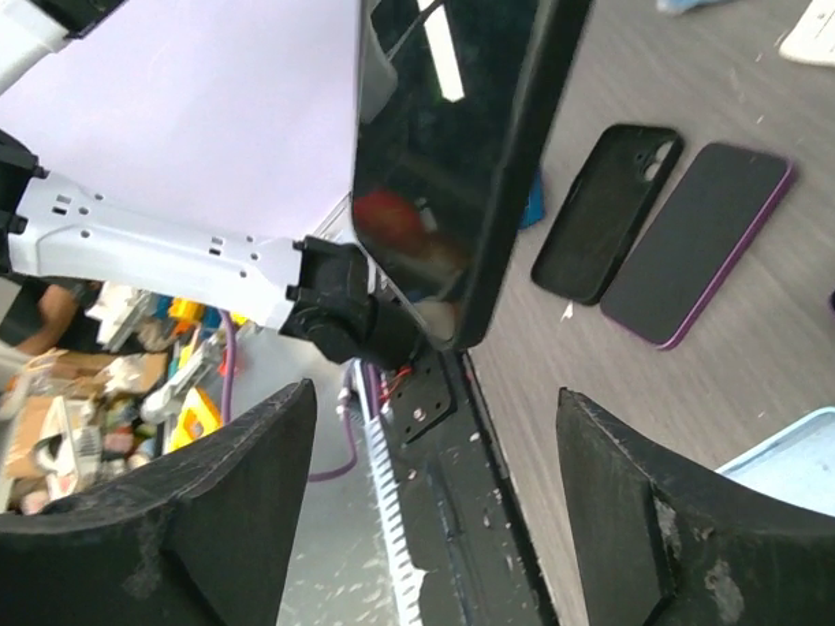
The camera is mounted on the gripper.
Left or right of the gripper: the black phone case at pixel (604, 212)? Right.
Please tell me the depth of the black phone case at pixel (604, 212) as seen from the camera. About 47.0 cm.
